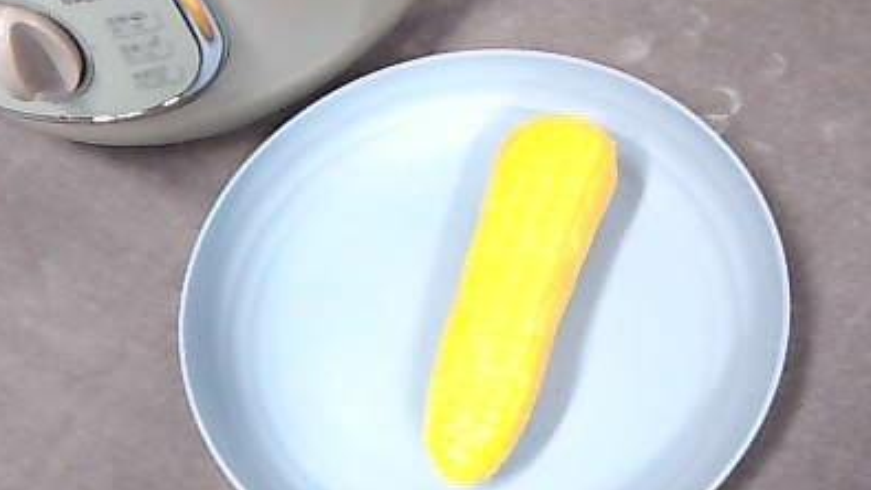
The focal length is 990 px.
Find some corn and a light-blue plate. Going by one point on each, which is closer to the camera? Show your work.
Corn: pixel (554, 168), depth ≈ 32.9 cm
Light-blue plate: pixel (334, 243), depth ≈ 37.1 cm
Compare the depths: 32.9 < 37.1
Answer: corn
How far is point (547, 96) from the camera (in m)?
0.36
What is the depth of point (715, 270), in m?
0.33
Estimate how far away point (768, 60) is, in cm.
36.7
